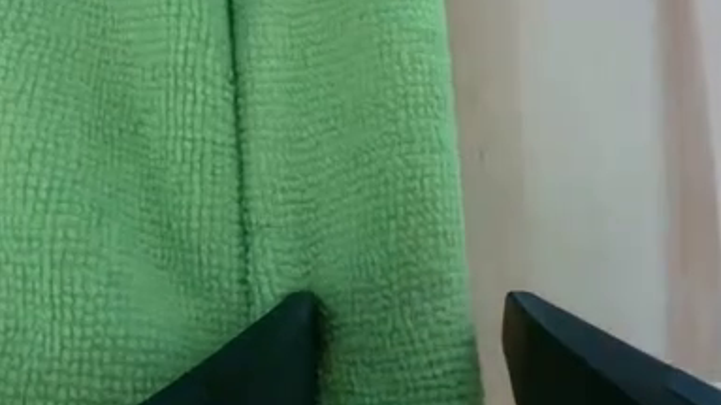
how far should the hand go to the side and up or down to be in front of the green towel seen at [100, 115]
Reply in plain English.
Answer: You'd go 5.5 cm to the left and 3.5 cm up.
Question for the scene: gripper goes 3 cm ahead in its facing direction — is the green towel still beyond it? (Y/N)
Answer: N
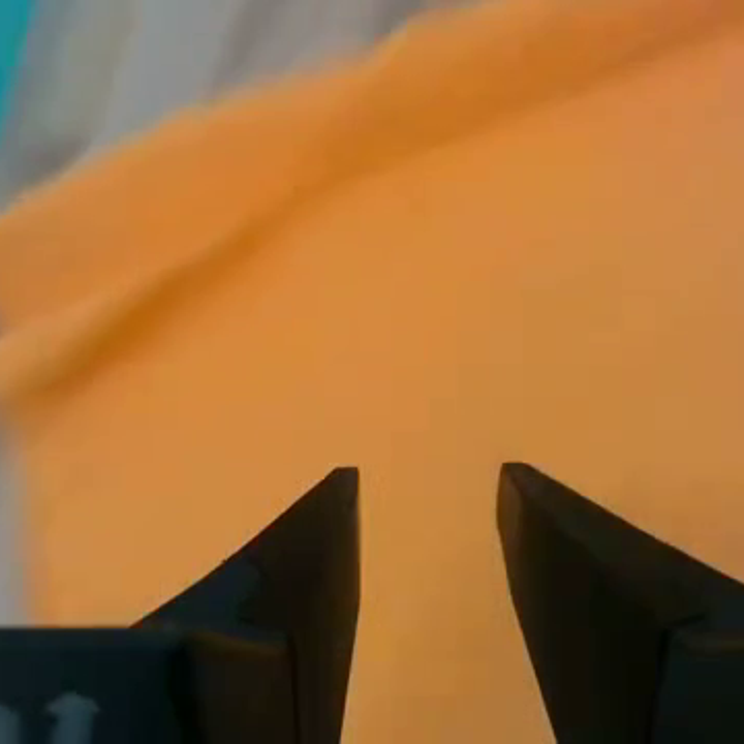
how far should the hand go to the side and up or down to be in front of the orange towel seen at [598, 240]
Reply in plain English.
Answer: You'd go 4.9 cm to the right and 3.1 cm up.
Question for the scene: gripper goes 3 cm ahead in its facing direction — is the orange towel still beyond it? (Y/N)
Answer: Y
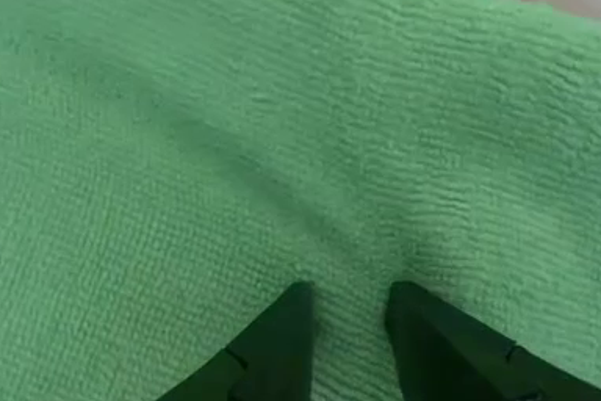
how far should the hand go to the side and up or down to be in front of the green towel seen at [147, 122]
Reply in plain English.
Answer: You'd go 4.6 cm to the left and 3.5 cm up.
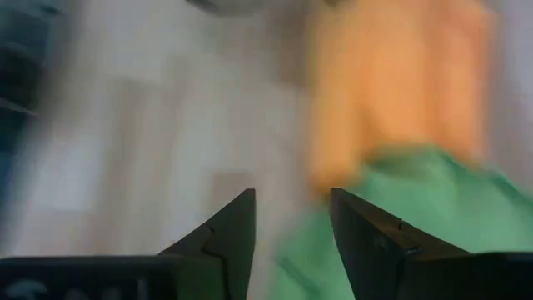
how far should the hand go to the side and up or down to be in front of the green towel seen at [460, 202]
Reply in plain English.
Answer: You'd go 13.7 cm to the right and 5.3 cm down.
